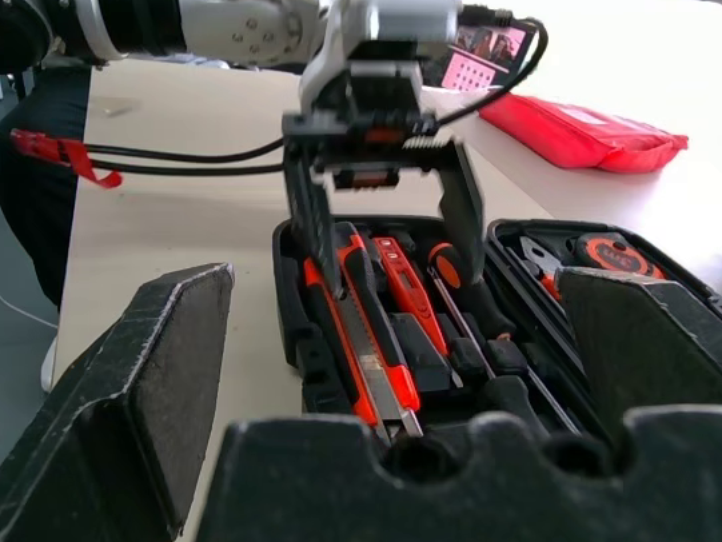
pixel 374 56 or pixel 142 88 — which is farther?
pixel 142 88

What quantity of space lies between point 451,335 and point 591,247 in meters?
0.162

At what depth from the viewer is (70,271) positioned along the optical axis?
0.294 meters

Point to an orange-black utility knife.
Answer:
[359,337]

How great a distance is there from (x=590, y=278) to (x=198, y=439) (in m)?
0.070

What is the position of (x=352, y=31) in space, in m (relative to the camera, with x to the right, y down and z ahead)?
(-0.003, -0.094, 0.203)

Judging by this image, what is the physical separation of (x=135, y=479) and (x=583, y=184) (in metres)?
0.584

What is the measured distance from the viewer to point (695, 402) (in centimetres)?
6.4

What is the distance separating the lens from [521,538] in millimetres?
41

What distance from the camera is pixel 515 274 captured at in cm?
31.3

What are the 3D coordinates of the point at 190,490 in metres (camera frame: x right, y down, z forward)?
(-0.024, 0.031, 0.073)

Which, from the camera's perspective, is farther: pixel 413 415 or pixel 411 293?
pixel 411 293

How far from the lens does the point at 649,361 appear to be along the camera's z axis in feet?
0.240

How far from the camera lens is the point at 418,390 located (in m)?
0.232

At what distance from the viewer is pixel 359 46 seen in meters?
0.211

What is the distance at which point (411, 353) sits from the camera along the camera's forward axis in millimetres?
247

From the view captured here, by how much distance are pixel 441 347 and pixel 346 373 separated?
5.3 centimetres

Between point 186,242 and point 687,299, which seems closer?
point 687,299
